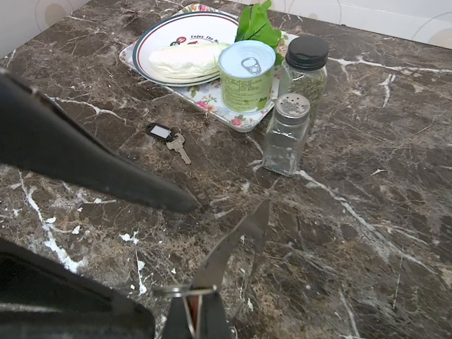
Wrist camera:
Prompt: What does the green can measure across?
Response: 2.6 inches.

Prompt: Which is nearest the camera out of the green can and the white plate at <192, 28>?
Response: The green can.

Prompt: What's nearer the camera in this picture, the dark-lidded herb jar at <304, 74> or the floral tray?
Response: The dark-lidded herb jar.

